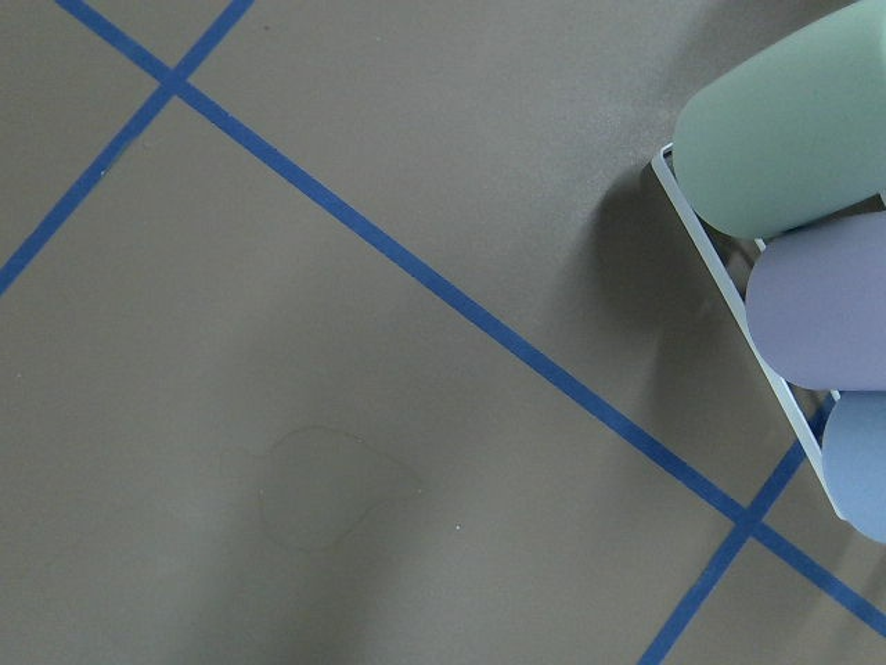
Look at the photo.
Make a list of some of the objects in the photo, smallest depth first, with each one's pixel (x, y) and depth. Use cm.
green cup: [793, 135]; 24.3 cm
light blue cup: [854, 435]; 27.2 cm

